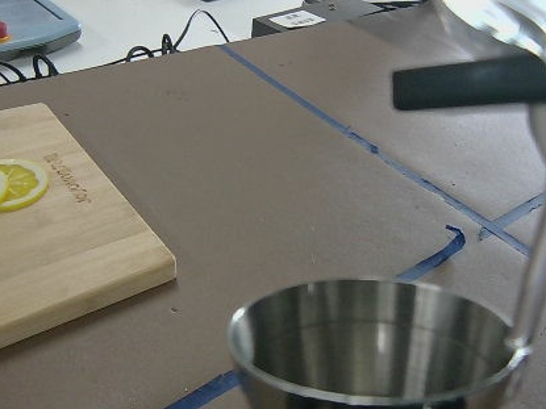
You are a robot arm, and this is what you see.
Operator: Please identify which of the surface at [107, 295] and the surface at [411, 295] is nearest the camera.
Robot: The surface at [411, 295] sits closer.
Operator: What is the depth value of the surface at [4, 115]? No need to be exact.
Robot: Roughly 52 cm.
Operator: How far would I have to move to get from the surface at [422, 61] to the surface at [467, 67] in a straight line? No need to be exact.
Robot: approx 68 cm
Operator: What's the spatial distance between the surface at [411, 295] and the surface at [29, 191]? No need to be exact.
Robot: Around 33 cm.
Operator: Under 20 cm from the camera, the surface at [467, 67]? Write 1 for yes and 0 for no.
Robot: 1
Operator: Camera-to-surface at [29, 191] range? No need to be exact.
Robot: It's roughly 44 cm from the lens.
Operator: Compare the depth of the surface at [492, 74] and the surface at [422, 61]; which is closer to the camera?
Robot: Closer: the surface at [492, 74]
